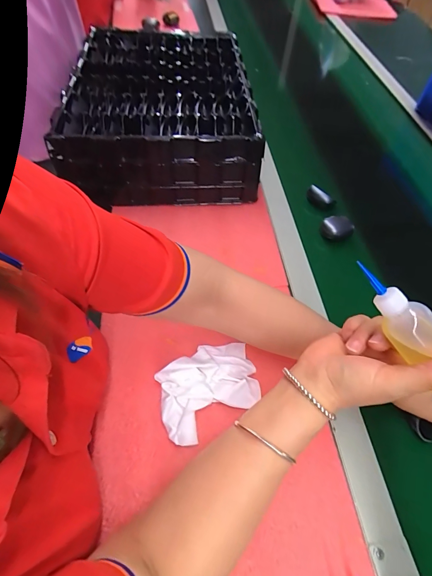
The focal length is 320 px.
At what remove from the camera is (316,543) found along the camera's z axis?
0.310 meters

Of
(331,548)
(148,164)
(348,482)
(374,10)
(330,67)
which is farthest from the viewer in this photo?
(330,67)

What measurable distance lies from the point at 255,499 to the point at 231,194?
0.433 meters

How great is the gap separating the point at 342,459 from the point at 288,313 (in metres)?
0.180

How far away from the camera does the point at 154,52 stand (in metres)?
0.595

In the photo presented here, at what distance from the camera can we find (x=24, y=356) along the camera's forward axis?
0.181 m

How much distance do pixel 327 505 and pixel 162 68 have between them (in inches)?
27.44

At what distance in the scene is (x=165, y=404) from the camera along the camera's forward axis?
14.42 inches

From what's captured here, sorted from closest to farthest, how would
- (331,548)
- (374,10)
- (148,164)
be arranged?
(331,548) → (148,164) → (374,10)

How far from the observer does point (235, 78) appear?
1.873ft

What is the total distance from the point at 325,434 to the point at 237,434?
0.479 feet

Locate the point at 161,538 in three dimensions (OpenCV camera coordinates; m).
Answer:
(-0.043, 0.197, 0.251)

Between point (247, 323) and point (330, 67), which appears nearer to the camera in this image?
point (247, 323)

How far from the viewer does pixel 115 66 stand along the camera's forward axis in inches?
22.72

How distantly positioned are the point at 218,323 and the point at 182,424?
119 millimetres

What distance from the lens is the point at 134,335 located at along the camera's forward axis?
1.326ft

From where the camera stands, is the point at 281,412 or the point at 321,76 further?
the point at 321,76

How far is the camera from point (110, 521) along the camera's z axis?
0.310 m

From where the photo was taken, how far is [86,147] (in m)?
0.450

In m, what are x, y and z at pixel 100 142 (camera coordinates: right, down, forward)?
(-0.163, -0.205, 0.451)

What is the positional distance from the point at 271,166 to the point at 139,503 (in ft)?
1.859

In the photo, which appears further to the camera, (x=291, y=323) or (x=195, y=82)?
(x=195, y=82)

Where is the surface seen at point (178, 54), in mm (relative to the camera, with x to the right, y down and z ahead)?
(-71, -440, 600)
